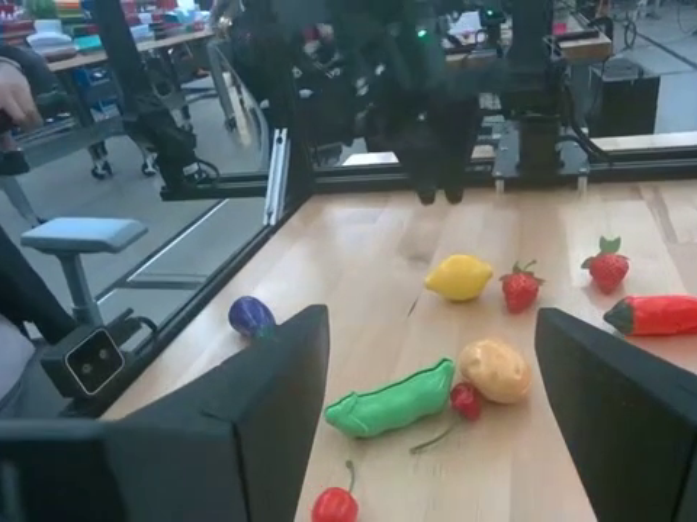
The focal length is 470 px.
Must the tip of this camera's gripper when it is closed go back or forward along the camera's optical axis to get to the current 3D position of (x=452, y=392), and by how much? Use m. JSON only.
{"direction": "forward", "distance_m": 0.217}

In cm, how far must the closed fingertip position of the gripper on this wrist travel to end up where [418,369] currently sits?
27.9

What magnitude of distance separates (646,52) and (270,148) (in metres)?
5.45

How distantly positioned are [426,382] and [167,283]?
8.173ft

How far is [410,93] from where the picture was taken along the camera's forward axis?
0.36 metres

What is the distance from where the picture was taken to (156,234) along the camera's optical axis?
3168 millimetres

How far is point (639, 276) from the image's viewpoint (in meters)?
0.41

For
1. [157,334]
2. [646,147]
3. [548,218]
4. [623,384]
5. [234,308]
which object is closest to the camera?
[623,384]

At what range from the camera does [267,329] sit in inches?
16.82

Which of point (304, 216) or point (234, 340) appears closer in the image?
point (234, 340)

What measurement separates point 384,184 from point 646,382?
667 mm

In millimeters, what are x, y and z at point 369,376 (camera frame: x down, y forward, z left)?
(94, 382, -18)

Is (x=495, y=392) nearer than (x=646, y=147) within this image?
Yes

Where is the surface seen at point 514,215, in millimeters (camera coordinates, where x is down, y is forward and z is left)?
(-57, 571, -209)

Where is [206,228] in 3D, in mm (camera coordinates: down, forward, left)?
(-216, 3177, 921)

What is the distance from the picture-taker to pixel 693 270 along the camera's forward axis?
1.331 ft

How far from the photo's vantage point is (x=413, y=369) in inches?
14.85

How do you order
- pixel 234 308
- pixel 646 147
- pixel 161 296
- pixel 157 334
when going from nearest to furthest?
pixel 234 308 < pixel 157 334 < pixel 646 147 < pixel 161 296

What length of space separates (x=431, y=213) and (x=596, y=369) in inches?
21.98

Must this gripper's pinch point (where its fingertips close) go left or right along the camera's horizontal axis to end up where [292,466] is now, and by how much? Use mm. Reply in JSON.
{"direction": "left", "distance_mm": 30}

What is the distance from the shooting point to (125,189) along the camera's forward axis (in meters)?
4.10

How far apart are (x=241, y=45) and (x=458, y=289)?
1.586 feet

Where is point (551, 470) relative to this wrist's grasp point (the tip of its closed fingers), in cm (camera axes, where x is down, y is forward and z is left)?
(11.0, 16.7, -10.3)

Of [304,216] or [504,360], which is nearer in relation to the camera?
[504,360]

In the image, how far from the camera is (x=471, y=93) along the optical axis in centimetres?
33.3

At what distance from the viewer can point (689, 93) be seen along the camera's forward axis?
3520 millimetres

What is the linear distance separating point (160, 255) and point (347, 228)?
2579mm
